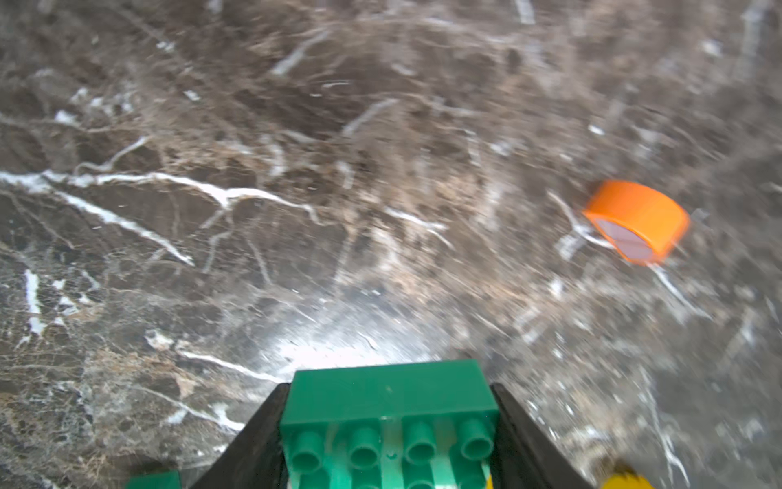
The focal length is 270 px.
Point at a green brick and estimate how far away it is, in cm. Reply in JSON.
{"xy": [389, 426], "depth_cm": 7.8}
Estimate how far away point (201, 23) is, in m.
0.16
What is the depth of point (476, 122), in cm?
19.8
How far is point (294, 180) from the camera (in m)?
0.18
